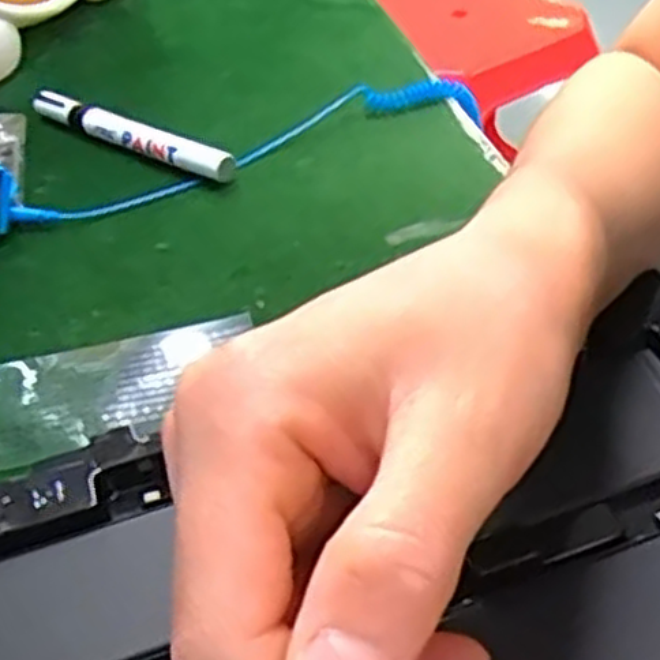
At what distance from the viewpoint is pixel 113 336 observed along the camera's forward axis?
0.42 meters

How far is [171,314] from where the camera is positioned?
0.43 m

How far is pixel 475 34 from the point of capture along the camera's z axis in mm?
1260

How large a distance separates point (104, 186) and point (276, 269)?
0.379 ft

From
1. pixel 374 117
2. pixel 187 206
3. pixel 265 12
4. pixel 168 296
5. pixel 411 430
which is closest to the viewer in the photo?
pixel 411 430

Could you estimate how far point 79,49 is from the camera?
0.61 metres

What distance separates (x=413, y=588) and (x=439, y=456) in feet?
0.08

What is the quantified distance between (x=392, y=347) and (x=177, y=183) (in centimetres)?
34.8

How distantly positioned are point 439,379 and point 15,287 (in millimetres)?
322

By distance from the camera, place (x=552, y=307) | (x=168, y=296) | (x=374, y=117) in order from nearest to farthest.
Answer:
(x=552, y=307) < (x=168, y=296) < (x=374, y=117)

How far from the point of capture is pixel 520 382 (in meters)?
0.17

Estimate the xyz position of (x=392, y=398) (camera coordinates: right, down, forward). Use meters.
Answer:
(0.011, 0.012, 0.169)

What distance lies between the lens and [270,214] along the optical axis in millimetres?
472

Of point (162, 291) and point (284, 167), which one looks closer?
point (162, 291)

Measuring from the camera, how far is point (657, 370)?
28.7cm

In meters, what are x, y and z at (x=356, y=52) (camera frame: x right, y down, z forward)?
(0.017, -0.171, 0.595)

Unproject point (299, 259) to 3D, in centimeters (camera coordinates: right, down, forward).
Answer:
(-1.4, -3.2, 44.5)

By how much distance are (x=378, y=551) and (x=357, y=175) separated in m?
0.37

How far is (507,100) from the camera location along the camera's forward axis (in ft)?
4.00

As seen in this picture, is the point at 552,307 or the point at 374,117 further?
the point at 374,117

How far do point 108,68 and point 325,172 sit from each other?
171 millimetres

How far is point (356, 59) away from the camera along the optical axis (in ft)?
1.94

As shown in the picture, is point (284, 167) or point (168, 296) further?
point (284, 167)
